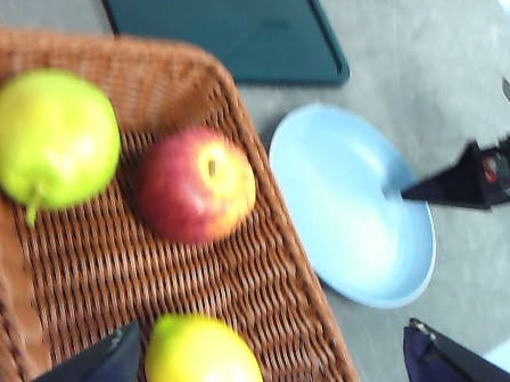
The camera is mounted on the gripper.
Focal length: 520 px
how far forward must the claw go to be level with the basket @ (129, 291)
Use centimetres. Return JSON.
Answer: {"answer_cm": 18.1}
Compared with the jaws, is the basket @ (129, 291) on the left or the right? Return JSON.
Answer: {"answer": "left"}
